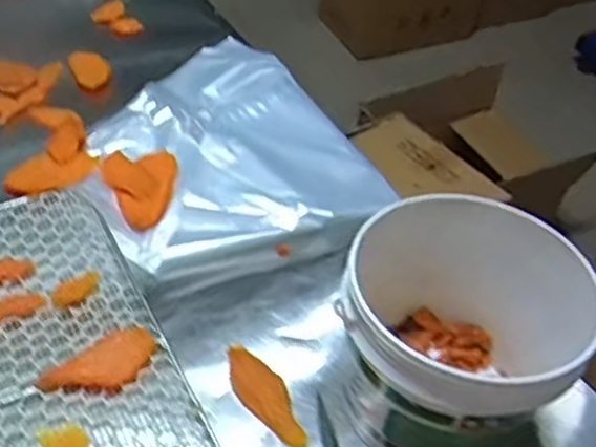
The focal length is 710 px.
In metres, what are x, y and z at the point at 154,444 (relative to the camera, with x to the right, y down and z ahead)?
(-0.134, 0.206, 0.648)

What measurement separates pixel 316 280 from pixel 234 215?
130mm

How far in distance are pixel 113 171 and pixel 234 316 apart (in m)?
0.257

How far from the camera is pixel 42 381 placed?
661 millimetres

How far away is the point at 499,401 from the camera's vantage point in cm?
55.9

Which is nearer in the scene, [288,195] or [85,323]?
[85,323]

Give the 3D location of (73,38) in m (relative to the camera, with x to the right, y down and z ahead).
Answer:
(-0.361, -0.300, 1.110)

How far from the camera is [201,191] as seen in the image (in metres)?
0.878

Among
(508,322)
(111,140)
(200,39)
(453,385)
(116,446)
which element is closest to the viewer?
(453,385)

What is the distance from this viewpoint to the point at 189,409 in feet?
2.217

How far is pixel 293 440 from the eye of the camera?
0.671m

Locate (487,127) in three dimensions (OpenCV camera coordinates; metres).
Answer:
(0.423, -0.218, 1.693)

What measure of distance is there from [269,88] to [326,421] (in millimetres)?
513

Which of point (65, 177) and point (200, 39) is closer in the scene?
point (65, 177)

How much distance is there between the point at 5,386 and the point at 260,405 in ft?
0.819

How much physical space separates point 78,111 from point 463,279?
570 millimetres

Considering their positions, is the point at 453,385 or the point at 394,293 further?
the point at 394,293

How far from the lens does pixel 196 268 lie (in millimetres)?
801

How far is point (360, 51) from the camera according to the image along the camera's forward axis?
208.7cm

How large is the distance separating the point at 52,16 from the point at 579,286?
888mm

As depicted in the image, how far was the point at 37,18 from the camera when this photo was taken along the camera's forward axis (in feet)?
3.658

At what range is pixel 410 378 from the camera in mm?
560

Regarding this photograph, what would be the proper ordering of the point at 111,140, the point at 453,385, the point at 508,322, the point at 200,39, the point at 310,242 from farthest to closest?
1. the point at 200,39
2. the point at 111,140
3. the point at 310,242
4. the point at 508,322
5. the point at 453,385
